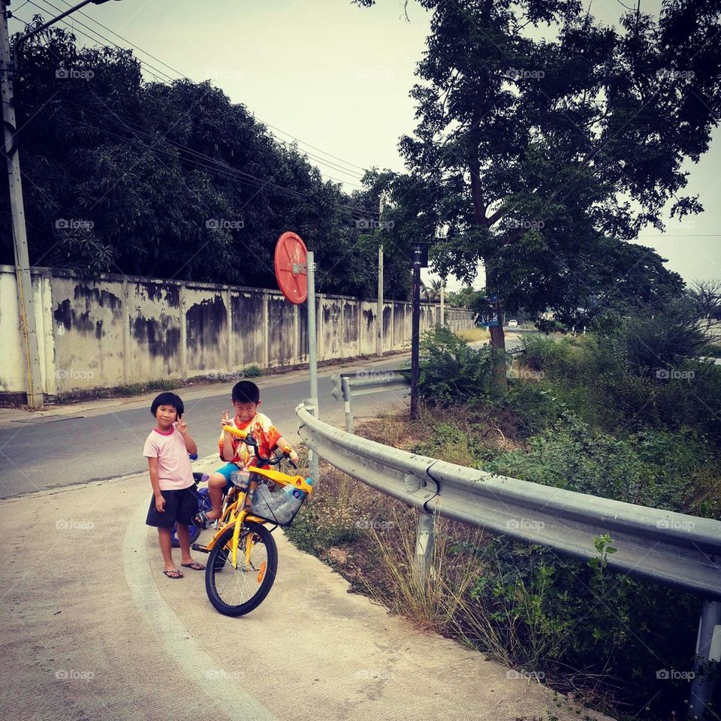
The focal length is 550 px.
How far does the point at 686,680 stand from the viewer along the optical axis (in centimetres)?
249

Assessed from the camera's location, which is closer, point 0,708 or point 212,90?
point 0,708

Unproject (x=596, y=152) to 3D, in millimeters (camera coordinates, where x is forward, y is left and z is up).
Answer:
(10148, -4375, 3847)

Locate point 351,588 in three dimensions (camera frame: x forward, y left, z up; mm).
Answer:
(3824, 60, -1591)

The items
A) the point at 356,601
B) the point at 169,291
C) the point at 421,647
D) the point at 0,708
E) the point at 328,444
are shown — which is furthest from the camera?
the point at 169,291

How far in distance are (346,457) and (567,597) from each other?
2081 millimetres

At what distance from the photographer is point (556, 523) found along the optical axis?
9.36 feet

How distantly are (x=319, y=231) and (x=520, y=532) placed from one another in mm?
20771

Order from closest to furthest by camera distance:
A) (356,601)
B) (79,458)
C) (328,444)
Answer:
(356,601)
(328,444)
(79,458)

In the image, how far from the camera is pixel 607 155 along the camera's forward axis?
10156 mm

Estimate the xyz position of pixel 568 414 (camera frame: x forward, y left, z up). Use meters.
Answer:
(5.65, -2.14, -0.56)

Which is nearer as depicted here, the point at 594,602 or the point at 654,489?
the point at 594,602

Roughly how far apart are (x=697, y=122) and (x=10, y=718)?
40.8 ft

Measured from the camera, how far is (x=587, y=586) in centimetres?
298

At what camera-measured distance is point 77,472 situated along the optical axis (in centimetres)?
683

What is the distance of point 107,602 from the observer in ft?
11.7

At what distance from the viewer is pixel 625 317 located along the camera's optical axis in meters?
12.1

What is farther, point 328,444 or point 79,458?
point 79,458

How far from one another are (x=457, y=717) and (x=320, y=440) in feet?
9.66

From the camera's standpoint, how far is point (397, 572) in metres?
3.53

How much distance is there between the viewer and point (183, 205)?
612 inches

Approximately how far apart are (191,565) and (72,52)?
45.0 feet

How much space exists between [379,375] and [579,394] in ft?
11.5
